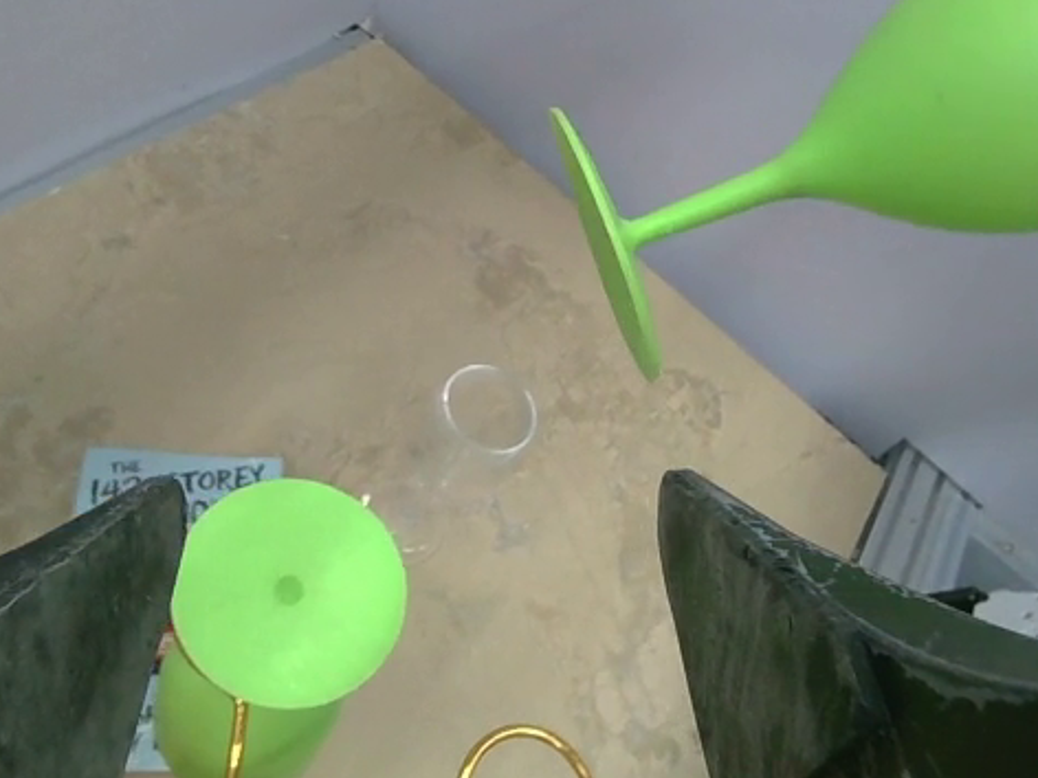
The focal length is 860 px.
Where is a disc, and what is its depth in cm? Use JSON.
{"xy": [291, 579], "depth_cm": 27.8}
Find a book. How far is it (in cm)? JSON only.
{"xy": [111, 471], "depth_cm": 56.1}
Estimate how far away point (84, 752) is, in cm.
10.7
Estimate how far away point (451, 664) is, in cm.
59.3
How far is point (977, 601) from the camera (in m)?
0.614
